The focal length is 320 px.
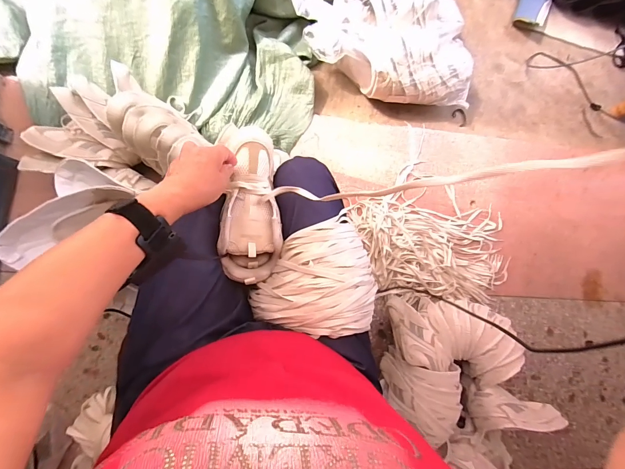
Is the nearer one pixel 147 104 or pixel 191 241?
pixel 191 241

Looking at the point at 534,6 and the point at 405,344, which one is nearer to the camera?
the point at 405,344

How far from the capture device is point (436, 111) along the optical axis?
1005 millimetres

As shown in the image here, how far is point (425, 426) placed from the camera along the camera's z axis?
0.675 meters

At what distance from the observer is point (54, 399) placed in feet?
2.510

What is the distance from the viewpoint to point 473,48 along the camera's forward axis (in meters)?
1.051

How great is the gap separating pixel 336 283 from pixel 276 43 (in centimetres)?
73.9

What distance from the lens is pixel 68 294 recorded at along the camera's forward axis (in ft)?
0.787

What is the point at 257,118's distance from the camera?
88.0cm

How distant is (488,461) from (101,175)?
104.8 centimetres

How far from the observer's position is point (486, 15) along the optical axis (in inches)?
43.35

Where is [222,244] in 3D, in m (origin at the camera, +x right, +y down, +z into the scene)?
(-0.127, 0.014, 0.445)

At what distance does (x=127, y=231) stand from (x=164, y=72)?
671 mm

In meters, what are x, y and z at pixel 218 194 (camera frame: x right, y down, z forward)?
(-0.113, -0.049, 0.384)

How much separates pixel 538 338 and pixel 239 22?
1260 millimetres

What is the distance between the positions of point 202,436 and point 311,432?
0.206ft

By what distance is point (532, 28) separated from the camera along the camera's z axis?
1.090m

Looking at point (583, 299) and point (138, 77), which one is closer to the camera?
point (138, 77)

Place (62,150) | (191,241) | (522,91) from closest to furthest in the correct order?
1. (191,241)
2. (62,150)
3. (522,91)

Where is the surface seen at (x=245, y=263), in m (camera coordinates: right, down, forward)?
(-0.103, 0.045, 0.486)

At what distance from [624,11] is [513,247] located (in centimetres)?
93.2

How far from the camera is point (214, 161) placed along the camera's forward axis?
37.4 centimetres

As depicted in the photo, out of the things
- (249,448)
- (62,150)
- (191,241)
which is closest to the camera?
(249,448)
